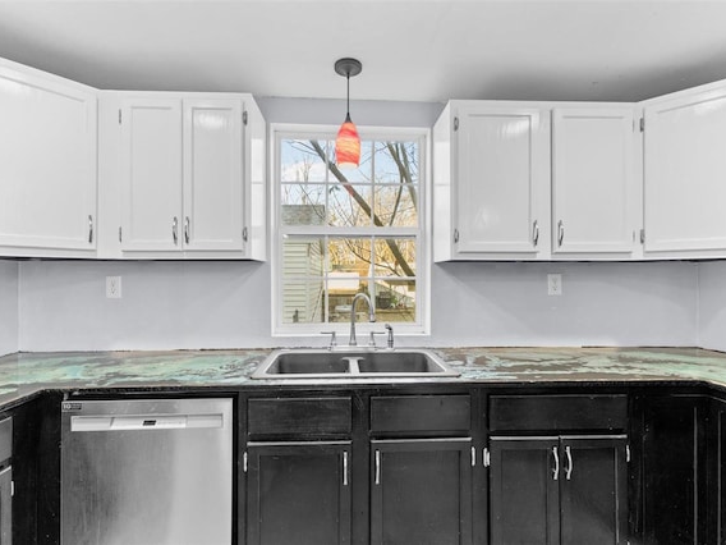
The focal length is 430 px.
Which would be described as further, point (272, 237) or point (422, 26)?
point (272, 237)

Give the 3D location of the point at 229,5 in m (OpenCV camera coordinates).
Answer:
(-0.52, -1.04, 1.65)

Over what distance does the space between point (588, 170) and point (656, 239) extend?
18.7 inches

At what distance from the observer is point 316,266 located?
2.53 metres

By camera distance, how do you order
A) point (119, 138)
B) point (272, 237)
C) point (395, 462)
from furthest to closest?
1. point (272, 237)
2. point (119, 138)
3. point (395, 462)

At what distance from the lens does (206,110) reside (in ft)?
6.72

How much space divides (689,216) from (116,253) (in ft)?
9.02

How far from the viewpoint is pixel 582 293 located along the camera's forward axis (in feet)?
8.40

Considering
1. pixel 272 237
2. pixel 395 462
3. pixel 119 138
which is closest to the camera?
pixel 395 462

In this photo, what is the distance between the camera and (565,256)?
221 centimetres

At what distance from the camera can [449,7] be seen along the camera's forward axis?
1.68 meters

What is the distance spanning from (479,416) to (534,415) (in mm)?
227

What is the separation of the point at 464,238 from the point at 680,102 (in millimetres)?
1201

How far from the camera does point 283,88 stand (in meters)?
2.35

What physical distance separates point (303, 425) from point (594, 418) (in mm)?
1186

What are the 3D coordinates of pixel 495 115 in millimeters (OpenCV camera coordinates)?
(660, -784, 2161)

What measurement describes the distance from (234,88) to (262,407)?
1701 millimetres

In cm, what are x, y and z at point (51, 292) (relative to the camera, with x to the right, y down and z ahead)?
(-172, 11, 233)

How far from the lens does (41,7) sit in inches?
64.5

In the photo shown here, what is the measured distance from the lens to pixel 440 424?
174 cm

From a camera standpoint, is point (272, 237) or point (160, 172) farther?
point (272, 237)

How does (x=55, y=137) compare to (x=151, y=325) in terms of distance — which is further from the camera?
(x=151, y=325)

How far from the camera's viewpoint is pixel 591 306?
2.56m
